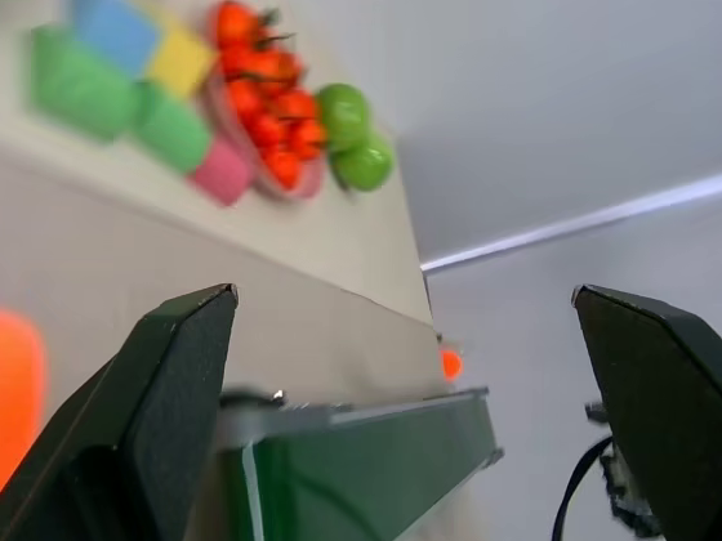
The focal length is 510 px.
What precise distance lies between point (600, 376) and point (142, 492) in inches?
3.16

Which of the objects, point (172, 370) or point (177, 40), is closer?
point (172, 370)

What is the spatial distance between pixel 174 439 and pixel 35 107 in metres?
0.23

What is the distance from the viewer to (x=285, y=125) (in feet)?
1.47

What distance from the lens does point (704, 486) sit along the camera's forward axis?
0.07 meters

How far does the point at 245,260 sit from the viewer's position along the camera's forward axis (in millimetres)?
375

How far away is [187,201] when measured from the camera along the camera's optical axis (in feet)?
1.07

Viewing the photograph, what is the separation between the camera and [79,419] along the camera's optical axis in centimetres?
6.2

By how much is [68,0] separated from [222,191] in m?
0.14

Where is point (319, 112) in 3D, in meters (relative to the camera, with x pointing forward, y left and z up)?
(0.559, 0.046, 0.174)

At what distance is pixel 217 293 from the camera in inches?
3.78

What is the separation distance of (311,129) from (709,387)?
463 millimetres

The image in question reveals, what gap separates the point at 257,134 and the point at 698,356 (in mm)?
378

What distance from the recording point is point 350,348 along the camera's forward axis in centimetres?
52.0

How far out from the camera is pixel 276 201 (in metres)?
0.44

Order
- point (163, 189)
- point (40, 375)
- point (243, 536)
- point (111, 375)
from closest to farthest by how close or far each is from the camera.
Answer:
1. point (111, 375)
2. point (40, 375)
3. point (243, 536)
4. point (163, 189)

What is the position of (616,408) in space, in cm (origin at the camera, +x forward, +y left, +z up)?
(8.8, -4.5, -2.4)

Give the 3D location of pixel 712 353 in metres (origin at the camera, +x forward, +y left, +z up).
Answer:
(0.070, -0.049, -0.012)

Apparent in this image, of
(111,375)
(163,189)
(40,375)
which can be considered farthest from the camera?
(163,189)

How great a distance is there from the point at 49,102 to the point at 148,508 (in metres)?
0.24

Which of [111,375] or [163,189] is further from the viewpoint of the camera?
[163,189]

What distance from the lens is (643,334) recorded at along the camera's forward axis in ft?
0.27

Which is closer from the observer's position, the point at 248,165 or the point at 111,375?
the point at 111,375
